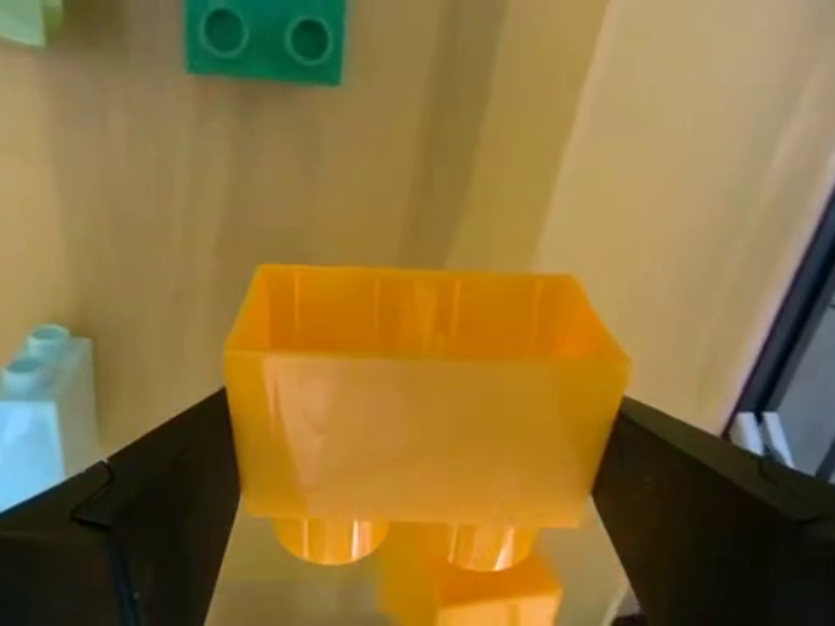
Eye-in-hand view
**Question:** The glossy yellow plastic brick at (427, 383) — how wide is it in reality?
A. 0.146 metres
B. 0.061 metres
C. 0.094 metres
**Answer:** B

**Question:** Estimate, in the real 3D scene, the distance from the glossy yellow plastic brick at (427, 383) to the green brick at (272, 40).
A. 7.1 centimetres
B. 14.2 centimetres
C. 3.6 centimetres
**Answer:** A

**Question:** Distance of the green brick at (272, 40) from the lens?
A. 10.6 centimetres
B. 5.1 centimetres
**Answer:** A

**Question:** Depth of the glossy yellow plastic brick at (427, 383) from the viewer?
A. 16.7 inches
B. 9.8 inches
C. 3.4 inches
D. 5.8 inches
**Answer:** C

